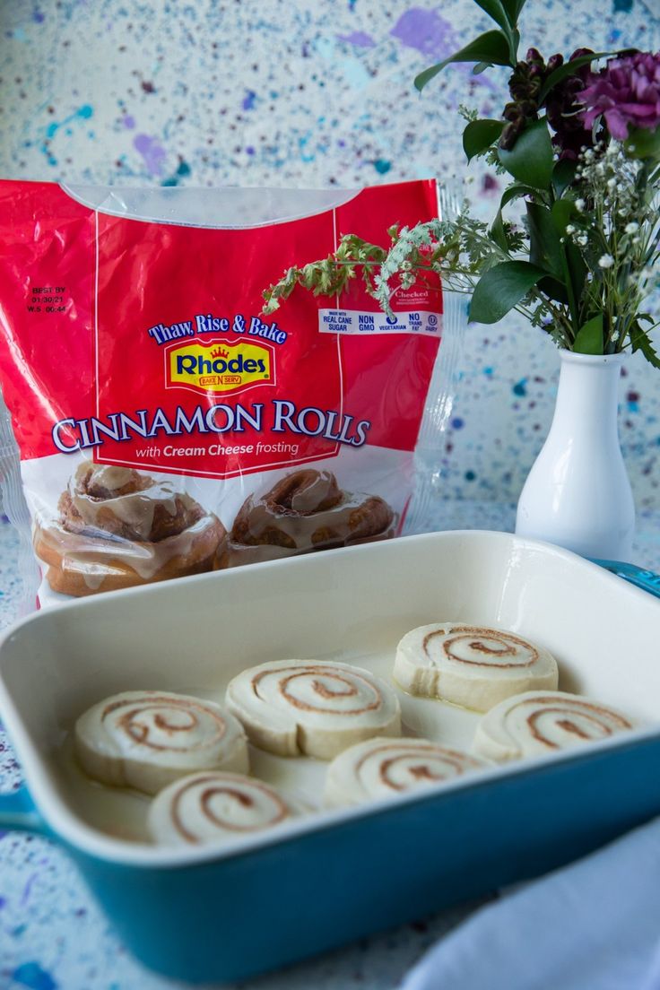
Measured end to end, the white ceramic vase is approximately 139 millimetres.
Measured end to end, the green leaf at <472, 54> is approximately 66 millimetres.
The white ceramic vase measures 64 millimetres across.
